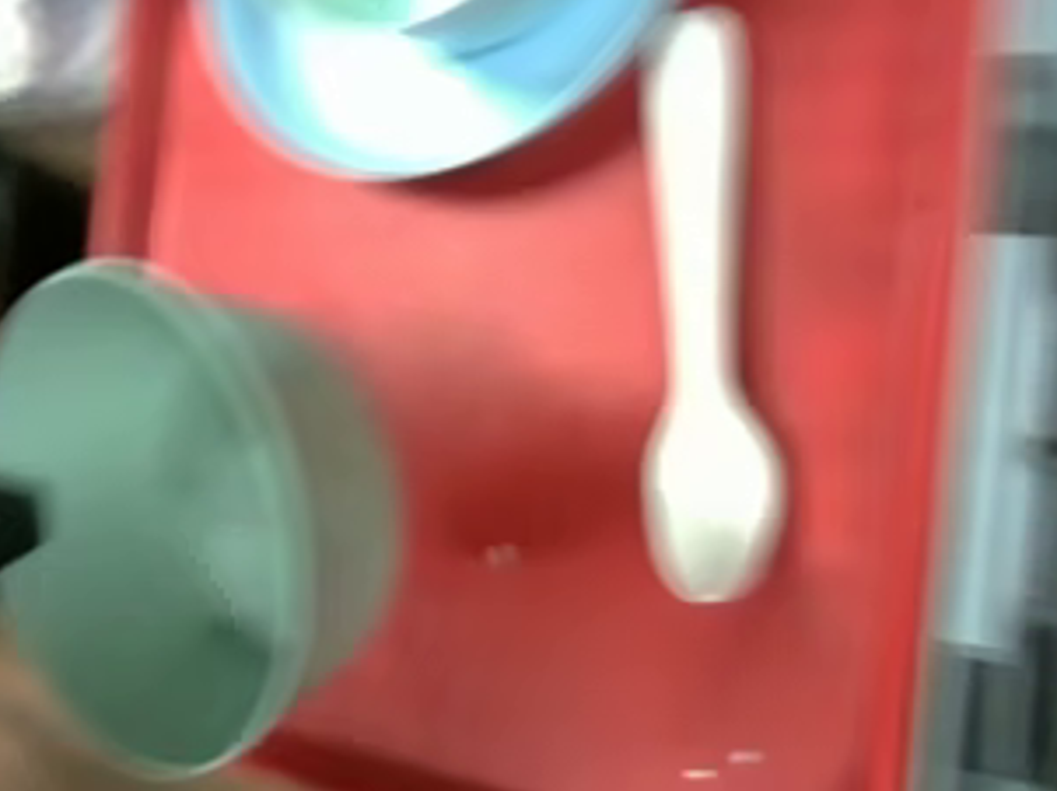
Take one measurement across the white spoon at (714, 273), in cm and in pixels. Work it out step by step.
Real size ≈ 15.6 cm
Edge pixels: (714, 8), (714, 600)
Size in the image = 600 - 8 = 592 px
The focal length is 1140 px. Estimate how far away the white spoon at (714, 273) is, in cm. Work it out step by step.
Distance from the camera = focal length * real size / size in the image = 1140 * 15.6 / 592 = 30.0 cm
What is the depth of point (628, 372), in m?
0.318
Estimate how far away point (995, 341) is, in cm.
18.2
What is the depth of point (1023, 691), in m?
0.192
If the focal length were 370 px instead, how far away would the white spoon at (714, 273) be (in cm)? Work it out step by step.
Distance from the camera = focal length * real size / size in the image = 370 * 15.6 / 592 = 9.8 cm
